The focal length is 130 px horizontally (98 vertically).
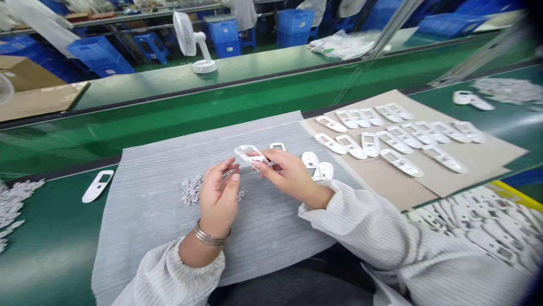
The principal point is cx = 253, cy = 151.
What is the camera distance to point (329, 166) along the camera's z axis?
313 mm

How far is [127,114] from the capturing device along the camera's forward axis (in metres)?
0.51

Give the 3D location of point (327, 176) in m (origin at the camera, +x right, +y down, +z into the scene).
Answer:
(0.169, 0.076, 0.301)

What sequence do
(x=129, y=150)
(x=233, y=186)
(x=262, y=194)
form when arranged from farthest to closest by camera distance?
1. (x=129, y=150)
2. (x=262, y=194)
3. (x=233, y=186)

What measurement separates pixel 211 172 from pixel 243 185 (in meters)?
0.12

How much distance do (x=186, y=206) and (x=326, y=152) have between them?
36.5 cm

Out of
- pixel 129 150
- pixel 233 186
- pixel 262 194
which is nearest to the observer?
pixel 233 186

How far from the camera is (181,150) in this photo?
0.36m

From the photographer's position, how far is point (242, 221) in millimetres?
252

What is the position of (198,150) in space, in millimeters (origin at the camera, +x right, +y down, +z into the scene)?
(-148, -1, 357)

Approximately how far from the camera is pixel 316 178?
0.29 meters

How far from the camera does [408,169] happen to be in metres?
0.30

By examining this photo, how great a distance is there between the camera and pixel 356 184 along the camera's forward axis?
289mm

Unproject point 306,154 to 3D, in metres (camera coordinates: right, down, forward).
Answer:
(0.135, 0.011, 0.336)

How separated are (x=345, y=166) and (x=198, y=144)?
383 millimetres

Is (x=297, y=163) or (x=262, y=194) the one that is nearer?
(x=297, y=163)

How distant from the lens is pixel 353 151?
1.099ft

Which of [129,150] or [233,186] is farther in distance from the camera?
[129,150]

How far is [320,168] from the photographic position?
0.31 m

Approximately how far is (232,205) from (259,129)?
0.934 ft

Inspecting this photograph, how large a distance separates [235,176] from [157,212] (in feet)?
0.70

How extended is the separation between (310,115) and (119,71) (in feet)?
11.69
